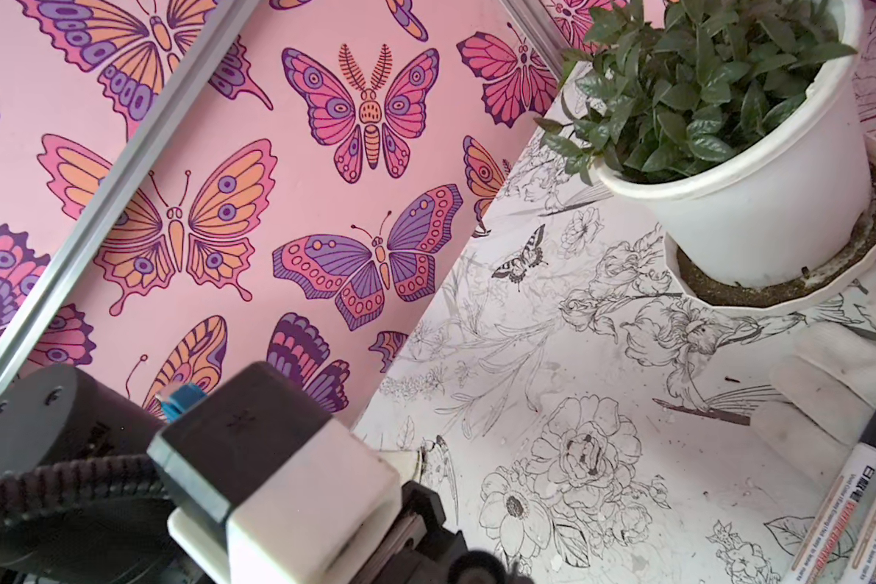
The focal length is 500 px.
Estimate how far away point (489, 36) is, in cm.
73.1
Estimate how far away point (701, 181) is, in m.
0.289
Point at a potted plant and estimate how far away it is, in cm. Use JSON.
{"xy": [717, 130], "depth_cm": 29.0}
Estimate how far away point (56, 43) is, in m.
0.517
